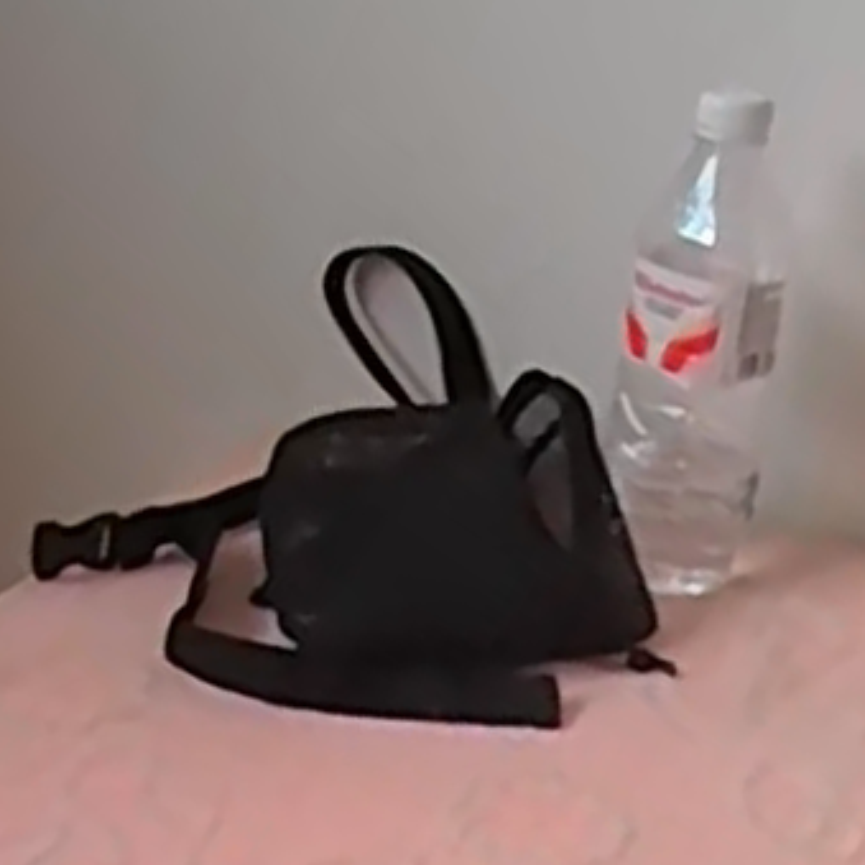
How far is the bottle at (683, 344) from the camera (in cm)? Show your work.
Opposite edges: (732, 91), (661, 595)
Actual size: about 23.2 cm
Apparent size = sqrt((732 - 661)^2 + (595 - 91)^2) = 509 px
Focal length: about 1780 px
Distance = focal length * actual size / apparent size = 1780 * 23.2 / 509 = 81.1 cm
